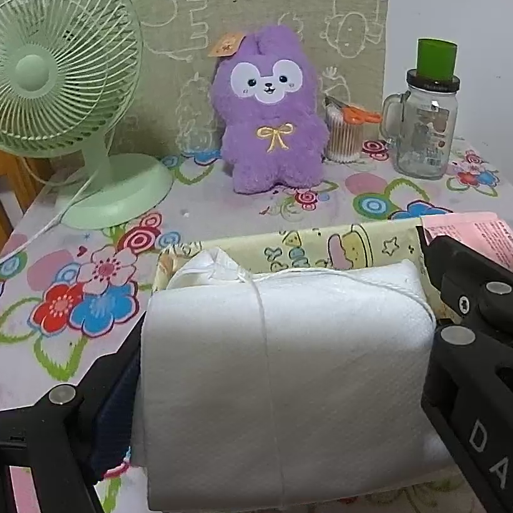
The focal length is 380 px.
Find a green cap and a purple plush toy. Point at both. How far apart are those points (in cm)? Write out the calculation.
Green cap: at (434, 55), depth: about 42.7 cm
Purple plush toy: at (264, 89), depth: about 45.5 cm
Gap across the image: about 21.5 cm
Depth gap = 45.5 - 42.7 = 2.8 cm
Straight-line distance = sqrt(gap across the image^2 + depth gap^2) = sqrt(21.5^2 + 2.8^2) = 21.7 cm
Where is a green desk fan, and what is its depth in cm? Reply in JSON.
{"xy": [46, 39], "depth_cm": 26.5}
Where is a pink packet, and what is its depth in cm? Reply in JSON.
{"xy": [486, 233], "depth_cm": 14.3}
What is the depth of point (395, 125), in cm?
52.1
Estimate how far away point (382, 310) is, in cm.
10.0
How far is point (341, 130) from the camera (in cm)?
52.2
